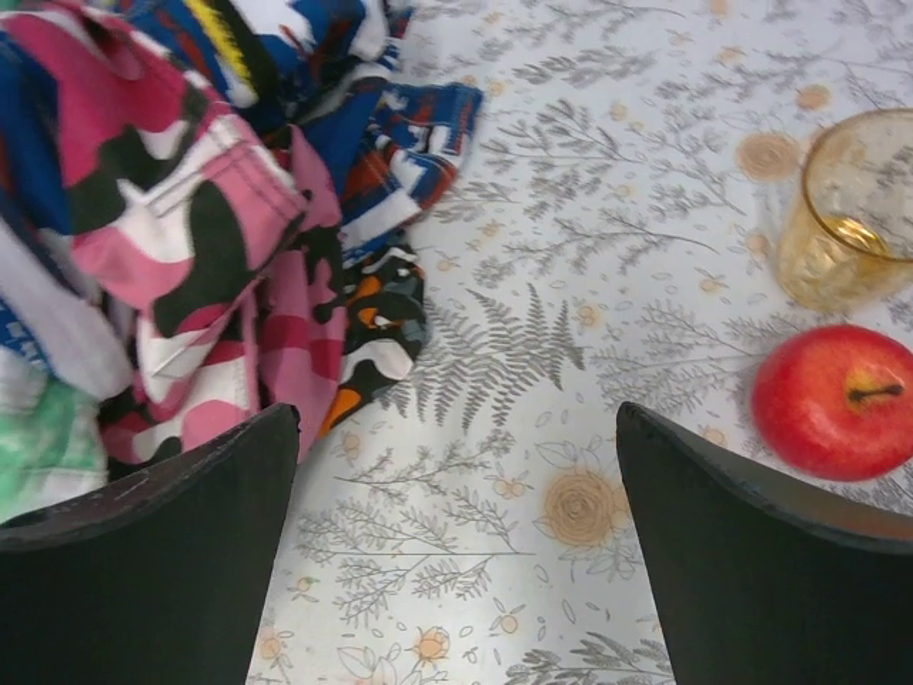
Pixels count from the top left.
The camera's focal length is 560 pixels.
In the gripper's forward direction, the gap from the tips to the apple measures 7 centimetres.
Seen from the wrist camera, the apple is offset from the fingertips by 18 centimetres right.
